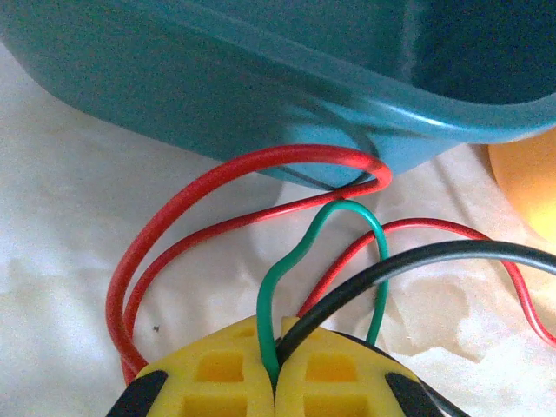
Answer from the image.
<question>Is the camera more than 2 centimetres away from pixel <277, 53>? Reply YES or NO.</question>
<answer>YES</answer>
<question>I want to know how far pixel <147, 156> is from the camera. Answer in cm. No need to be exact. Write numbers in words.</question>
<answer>eleven centimetres</answer>
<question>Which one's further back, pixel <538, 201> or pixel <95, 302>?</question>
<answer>pixel <538, 201></answer>
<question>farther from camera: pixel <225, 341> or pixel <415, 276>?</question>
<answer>pixel <415, 276></answer>
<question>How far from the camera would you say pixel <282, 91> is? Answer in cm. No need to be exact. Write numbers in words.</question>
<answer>seven centimetres</answer>
